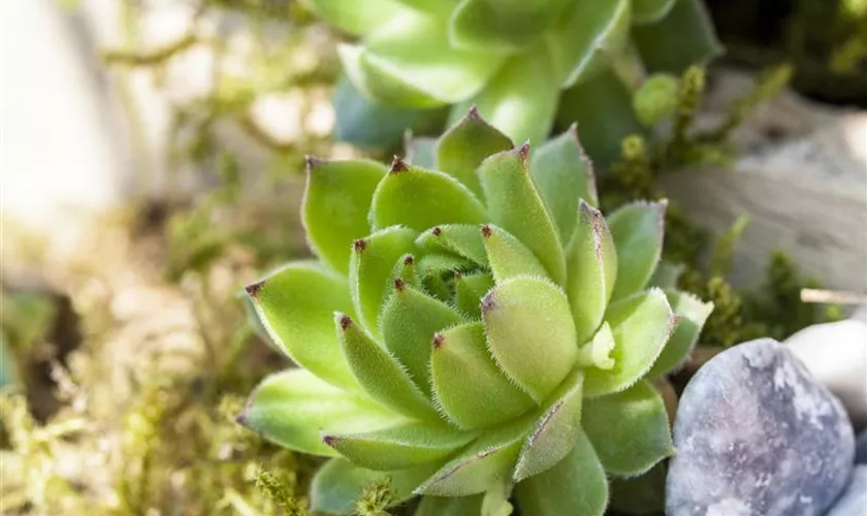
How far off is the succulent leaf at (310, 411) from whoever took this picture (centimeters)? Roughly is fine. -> 22 centimetres
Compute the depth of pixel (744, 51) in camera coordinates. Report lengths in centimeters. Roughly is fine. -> 28 centimetres
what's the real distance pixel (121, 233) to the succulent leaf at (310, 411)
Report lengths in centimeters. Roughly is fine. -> 12 centimetres
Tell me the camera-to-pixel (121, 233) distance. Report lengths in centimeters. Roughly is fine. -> 33 centimetres
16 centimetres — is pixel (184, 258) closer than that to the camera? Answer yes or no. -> No
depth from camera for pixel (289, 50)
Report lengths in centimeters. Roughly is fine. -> 30 centimetres
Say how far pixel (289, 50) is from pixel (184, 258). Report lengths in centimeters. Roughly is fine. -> 5 centimetres
